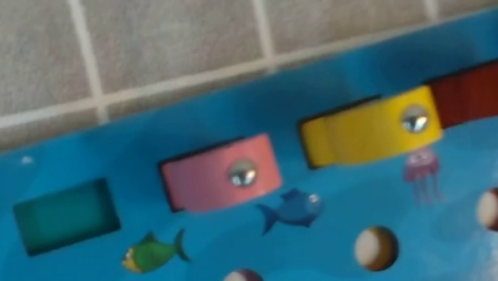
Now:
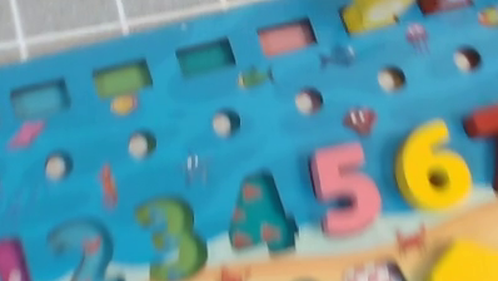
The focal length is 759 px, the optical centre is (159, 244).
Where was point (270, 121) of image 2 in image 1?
out of view
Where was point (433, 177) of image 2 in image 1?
out of view
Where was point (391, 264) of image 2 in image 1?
out of view
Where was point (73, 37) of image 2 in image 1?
out of view
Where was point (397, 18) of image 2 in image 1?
hidden
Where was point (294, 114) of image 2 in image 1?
out of view
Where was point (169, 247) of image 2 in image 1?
out of view
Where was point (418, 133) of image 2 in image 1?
out of view
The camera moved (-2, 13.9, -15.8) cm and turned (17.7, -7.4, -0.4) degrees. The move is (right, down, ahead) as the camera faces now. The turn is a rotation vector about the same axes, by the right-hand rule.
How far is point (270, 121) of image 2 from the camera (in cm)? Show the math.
In image 1: out of view, so can't triangulate
Depth by eye ≈ 34.2 cm
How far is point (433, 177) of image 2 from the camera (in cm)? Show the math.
In image 1: out of view, so can't triangulate
Depth by eye ≈ 33.4 cm
